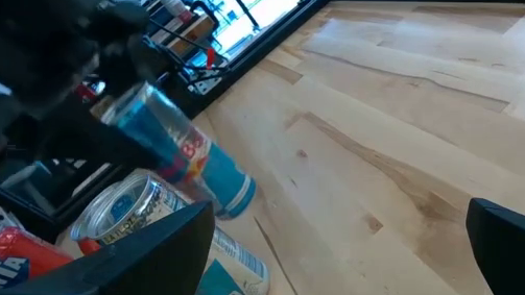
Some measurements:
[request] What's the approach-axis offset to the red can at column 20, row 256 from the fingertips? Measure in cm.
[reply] 21.6 centimeters
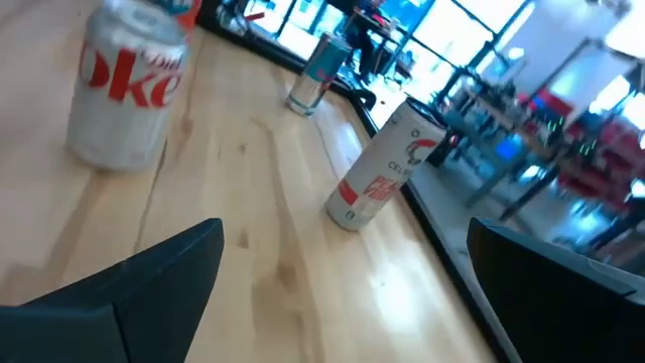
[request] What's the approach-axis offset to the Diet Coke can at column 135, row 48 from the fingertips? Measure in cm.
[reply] 13.3 centimeters
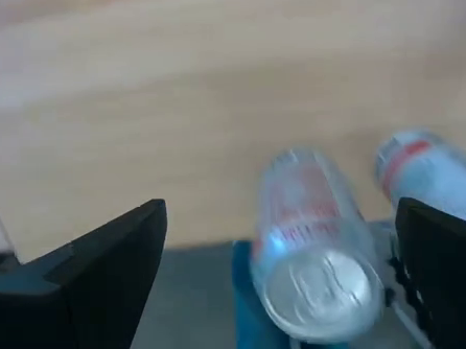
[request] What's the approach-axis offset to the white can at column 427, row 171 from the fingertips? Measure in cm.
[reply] 8.3 centimeters
